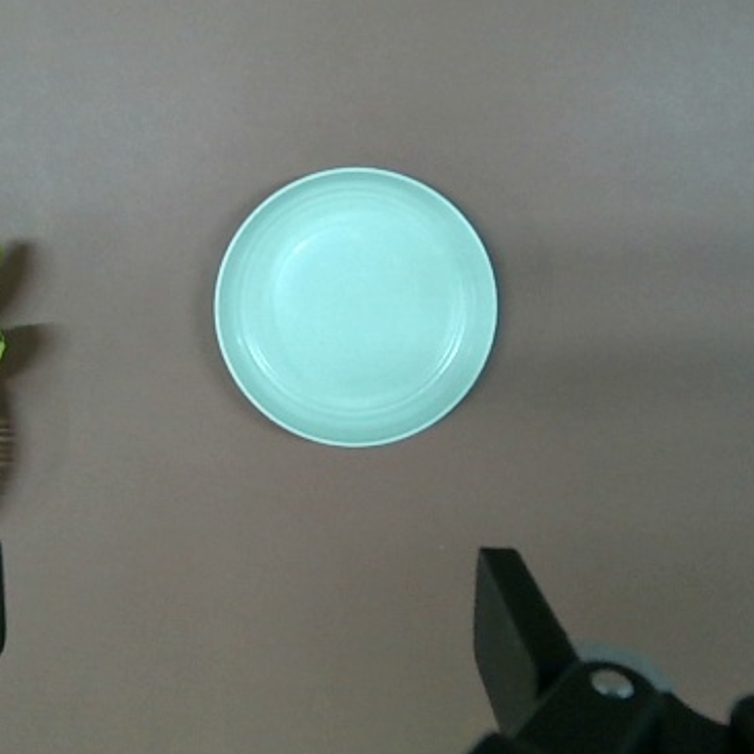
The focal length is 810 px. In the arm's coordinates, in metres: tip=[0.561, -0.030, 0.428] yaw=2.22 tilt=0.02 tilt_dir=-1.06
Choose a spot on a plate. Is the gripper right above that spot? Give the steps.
Plate: at (357, 291)
Going straight down, the gripper lands at: (293, 324)
Error right in the image ≈ 0.047 m
Error up in the image ≈ 0.025 m
Image right, in the arm's axes = (cos(yaw), sin(yaw)) = (cos(2.22), sin(2.22)) = (-0.605, 0.797)
Image up, in the arm's axes = (-sin(yaw), cos(yaw)) = (-0.797, -0.605)
Move = error right * image right + error up * image up = 0.047 * (-0.605, 0.797) + 0.025 * (-0.797, -0.605) = (-0.048, 0.022) m
Goal = tip + move = (0.561, -0.030) + (-0.048, 0.022) = (0.513, -0.008) m
Distance to move = sqrt((-0.048)^2 + 0.022^2) = 0.053 m
Lined up (within 0.02 m)? 0.053 >= 0.02, so no
